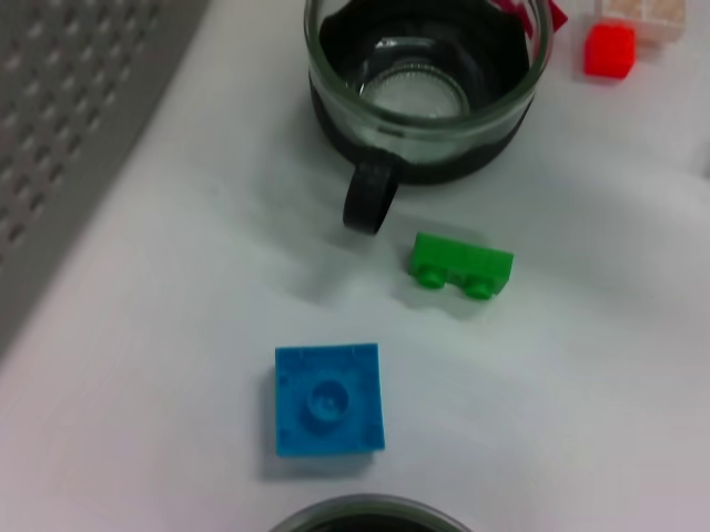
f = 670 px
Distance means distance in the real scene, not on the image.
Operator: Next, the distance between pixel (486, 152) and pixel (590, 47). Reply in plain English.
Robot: The vector from pixel (486, 152) to pixel (590, 47) has a length of 2.8 inches.
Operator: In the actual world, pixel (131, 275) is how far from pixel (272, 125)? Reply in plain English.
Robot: As the crow flies, pixel (131, 275) to pixel (272, 125) is 2.9 inches.
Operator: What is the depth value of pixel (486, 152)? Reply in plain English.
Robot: Measured from the camera, pixel (486, 152) is 8.9 inches away.
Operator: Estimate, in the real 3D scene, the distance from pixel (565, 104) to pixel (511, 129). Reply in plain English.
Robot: A straight line from pixel (565, 104) to pixel (511, 129) would be 1.7 inches long.
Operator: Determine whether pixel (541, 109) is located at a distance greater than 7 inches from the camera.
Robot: Yes
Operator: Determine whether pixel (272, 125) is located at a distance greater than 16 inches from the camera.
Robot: No
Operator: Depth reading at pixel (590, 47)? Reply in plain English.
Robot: In camera coordinates, pixel (590, 47) has a depth of 10.1 inches.
